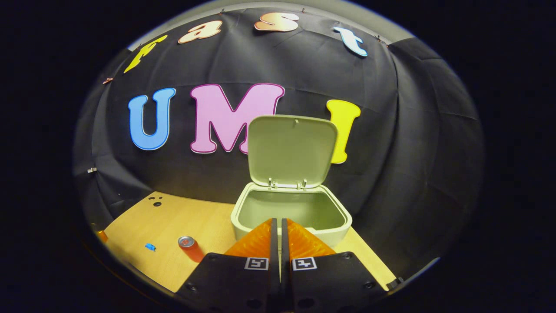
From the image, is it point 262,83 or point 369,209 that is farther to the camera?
point 369,209

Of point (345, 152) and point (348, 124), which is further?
point (345, 152)

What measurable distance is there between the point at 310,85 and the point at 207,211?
75.6 cm

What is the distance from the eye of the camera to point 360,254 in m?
0.312

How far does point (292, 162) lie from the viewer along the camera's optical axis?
301 mm

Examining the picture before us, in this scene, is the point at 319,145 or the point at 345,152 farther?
the point at 345,152

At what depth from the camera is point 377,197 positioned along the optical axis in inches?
24.46

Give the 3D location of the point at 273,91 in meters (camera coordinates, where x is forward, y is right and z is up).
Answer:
(0.431, -0.017, 0.268)

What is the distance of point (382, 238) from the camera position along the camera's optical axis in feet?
1.634

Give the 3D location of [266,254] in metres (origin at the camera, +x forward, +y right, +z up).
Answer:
(0.076, -0.008, -0.073)

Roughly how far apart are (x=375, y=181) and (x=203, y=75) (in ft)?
3.299

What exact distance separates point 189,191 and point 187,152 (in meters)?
0.265

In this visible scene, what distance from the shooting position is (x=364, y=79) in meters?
0.429

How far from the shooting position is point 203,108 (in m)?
0.429

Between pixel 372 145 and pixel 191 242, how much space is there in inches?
32.48

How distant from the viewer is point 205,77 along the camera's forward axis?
37.9cm

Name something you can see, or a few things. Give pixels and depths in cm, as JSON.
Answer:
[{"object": "open bin", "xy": [291, 213], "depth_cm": 34.1}]

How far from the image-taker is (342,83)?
43.4 centimetres
